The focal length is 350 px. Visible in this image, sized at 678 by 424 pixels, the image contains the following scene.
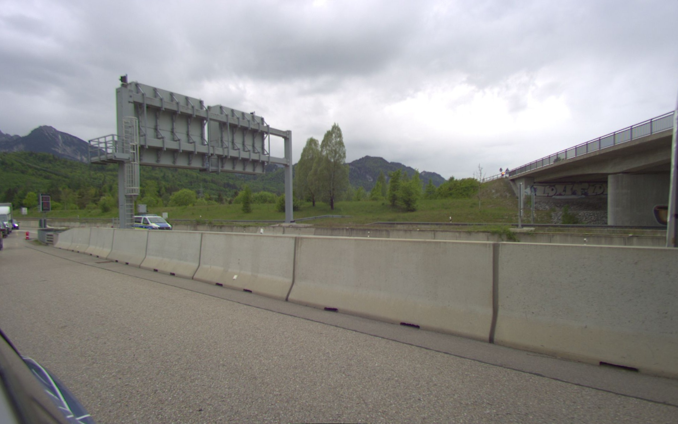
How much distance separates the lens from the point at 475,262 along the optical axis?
14.2 ft

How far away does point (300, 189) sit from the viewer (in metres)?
67.4

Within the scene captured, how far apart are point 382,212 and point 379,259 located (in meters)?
54.1

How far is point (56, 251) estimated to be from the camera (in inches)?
727

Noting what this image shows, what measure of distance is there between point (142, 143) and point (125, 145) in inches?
43.3

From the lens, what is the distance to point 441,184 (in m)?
69.7

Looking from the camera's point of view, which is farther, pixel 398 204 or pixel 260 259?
pixel 398 204

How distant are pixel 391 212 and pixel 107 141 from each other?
4502 centimetres

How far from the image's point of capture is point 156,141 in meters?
22.3

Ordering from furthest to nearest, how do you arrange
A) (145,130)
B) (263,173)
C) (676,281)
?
(263,173)
(145,130)
(676,281)

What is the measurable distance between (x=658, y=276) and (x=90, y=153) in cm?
2494

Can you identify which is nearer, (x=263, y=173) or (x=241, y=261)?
(x=241, y=261)

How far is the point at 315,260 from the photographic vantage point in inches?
240

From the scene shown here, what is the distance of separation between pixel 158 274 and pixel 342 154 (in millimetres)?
52286

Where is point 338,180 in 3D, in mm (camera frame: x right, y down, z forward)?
(815, -4906, 59437)

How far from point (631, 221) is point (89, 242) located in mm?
43498

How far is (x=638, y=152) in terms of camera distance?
1242 inches

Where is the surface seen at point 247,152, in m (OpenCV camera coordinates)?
(-7.13, -4.70, 28.98)

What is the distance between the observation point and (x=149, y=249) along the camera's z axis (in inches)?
427

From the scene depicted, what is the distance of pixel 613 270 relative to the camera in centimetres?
354

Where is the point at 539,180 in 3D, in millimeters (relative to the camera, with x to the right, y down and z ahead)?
(32339, -4625, 55361)

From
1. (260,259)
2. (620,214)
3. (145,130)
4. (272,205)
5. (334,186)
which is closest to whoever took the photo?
(260,259)

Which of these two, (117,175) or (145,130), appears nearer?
(117,175)
